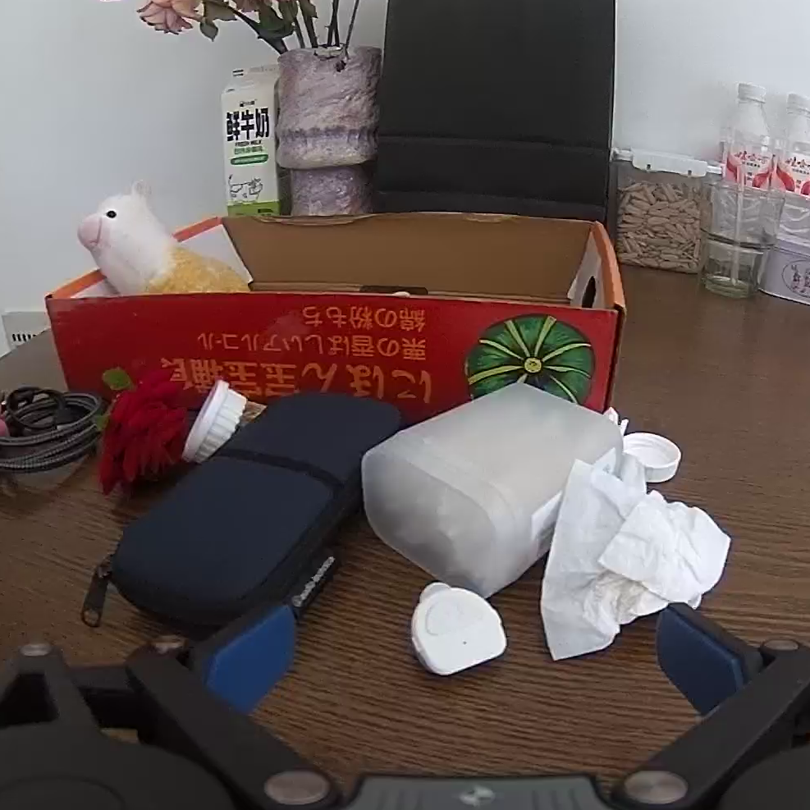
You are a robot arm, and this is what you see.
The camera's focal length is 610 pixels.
required jaw opening for the small white case at [457, 628]: 2.9 cm
3D dist the small white case at [457, 628] to the red box at [331, 356]: 16.0 cm
